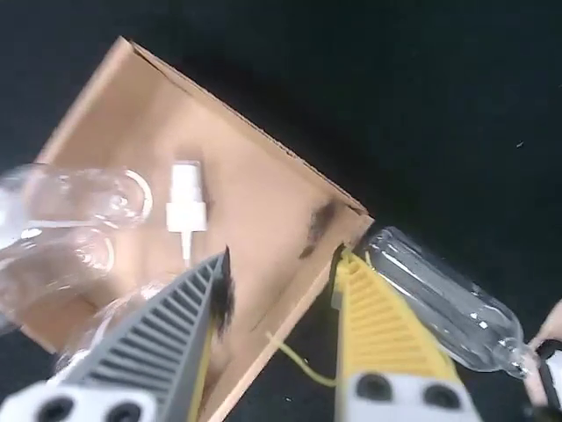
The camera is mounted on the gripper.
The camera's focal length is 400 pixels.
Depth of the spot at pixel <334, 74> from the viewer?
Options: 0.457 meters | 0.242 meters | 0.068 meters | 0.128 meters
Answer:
0.242 meters
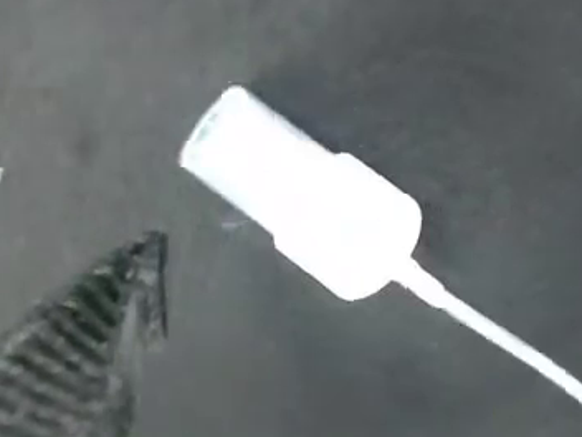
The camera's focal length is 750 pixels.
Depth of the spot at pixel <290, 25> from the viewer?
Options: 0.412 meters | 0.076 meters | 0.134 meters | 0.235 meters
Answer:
0.134 meters
